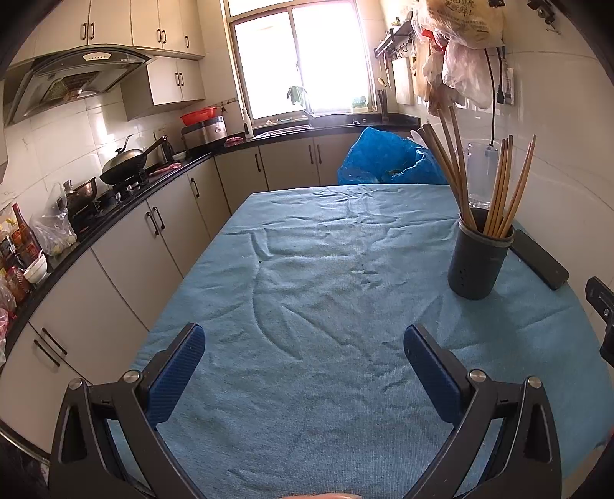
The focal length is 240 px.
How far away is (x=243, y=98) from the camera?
1.770 m

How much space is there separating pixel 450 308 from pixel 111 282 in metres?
1.069

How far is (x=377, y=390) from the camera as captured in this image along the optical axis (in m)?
0.196

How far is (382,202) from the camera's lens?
51.8cm

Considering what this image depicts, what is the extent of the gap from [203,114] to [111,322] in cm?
171.8

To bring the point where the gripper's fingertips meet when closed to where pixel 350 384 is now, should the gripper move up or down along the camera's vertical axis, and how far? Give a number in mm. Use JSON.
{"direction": "down", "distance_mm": 92}

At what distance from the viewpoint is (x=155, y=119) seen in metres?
1.446

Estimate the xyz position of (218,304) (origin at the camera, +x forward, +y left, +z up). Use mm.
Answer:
(325, 127, -70)

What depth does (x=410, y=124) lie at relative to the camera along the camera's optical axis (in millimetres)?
1242

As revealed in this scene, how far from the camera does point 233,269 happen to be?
1.284 ft

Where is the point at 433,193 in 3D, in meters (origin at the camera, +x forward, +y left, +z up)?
(0.534, -0.335, 0.165)

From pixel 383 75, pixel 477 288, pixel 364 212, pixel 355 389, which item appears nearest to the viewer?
pixel 355 389

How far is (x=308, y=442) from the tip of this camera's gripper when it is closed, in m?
0.134

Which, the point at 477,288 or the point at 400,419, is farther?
the point at 477,288

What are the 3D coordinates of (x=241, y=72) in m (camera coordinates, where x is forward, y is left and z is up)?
(1.619, 0.587, 1.692)

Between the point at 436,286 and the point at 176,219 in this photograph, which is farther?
the point at 176,219

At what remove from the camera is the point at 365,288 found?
1.029 feet

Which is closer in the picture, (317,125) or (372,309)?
(372,309)

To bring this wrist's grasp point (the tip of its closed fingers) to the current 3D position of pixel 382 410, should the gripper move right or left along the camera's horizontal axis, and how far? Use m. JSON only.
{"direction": "right", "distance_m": 0.073}

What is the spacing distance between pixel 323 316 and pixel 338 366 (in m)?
0.073

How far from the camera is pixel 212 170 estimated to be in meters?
1.520

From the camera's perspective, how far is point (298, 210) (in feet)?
1.777

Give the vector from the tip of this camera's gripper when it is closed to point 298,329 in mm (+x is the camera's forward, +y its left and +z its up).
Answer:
(144, 8, -52)

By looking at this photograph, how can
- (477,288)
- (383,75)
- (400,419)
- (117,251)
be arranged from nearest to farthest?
(400,419) < (477,288) < (117,251) < (383,75)

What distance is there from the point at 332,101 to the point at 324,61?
399 mm

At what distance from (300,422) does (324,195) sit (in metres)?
0.519

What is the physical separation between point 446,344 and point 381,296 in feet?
0.360
